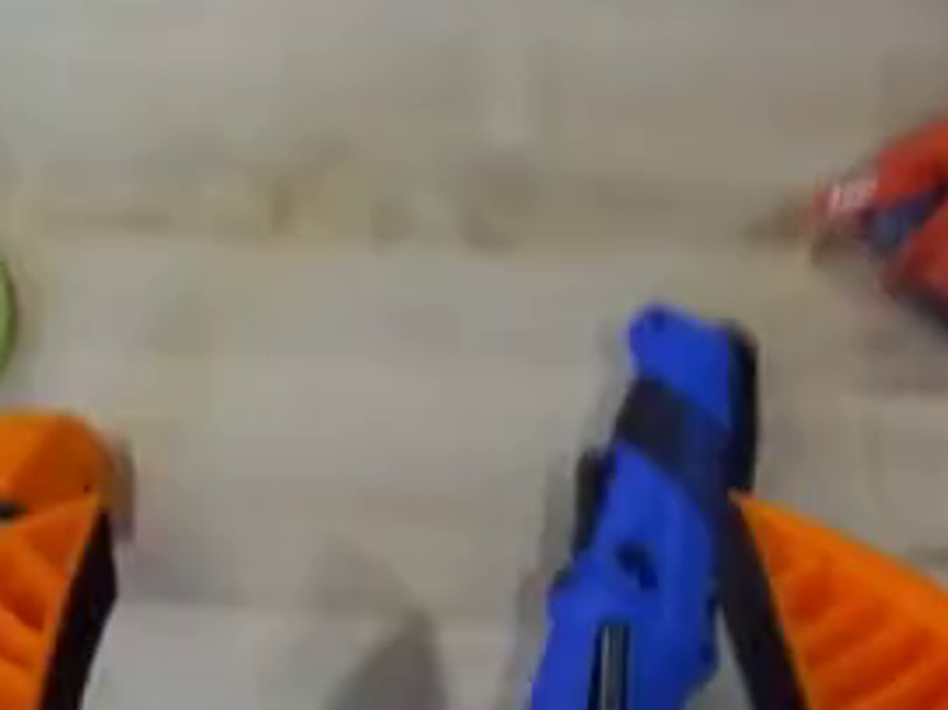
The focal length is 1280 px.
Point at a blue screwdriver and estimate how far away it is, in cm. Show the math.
Position in the image: (627, 659)
Opposite edges: (548, 644), (705, 680)
Apparent size = √((705 − 548)² + (680 − 644)²) = 161 px
True size ≈ 4.9 cm
Distance from the camera = focal length × true size ÷ apparent size = 1280 × 4.9 ÷ 161 = 39.0 cm
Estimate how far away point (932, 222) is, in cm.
39.3
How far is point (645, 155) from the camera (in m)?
0.465
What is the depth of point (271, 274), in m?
0.460
